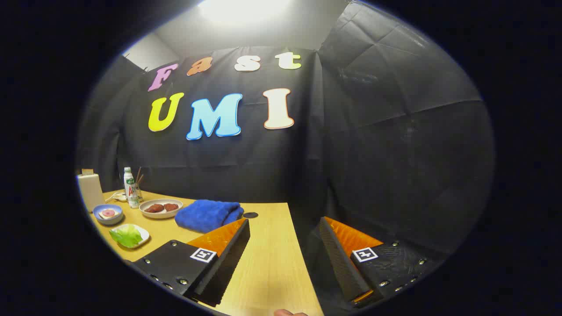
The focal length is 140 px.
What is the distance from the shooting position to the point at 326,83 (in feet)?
2.482

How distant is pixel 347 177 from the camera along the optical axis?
629 mm

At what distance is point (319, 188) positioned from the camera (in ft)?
2.594

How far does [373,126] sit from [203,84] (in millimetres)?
1039

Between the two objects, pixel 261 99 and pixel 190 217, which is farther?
pixel 261 99

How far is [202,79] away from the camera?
699 millimetres

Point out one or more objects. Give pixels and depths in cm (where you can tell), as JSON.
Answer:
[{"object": "bottle", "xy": [131, 187]}, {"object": "pale toaster", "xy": [91, 189]}, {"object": "worktop", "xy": [271, 263], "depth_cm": 21.2}, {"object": "plate", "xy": [160, 209]}, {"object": "small blue bowl", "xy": [107, 215]}, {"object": "folded blue towel", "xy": [207, 215], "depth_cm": 32.5}]

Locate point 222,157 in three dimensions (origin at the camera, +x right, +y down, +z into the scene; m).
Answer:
(-0.342, -0.016, 0.720)

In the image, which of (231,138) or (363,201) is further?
(231,138)

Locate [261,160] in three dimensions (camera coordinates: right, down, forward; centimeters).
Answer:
(-12.4, 0.3, 75.0)

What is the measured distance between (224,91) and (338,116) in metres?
0.705

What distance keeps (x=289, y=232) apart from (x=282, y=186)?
1.349 feet

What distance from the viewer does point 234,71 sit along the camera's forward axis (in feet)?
2.401

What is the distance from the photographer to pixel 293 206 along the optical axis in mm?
770

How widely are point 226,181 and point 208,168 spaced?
0.430ft

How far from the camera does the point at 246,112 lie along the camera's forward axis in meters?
0.742

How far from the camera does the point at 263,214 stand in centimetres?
50.9

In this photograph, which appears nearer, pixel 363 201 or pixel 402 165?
pixel 402 165
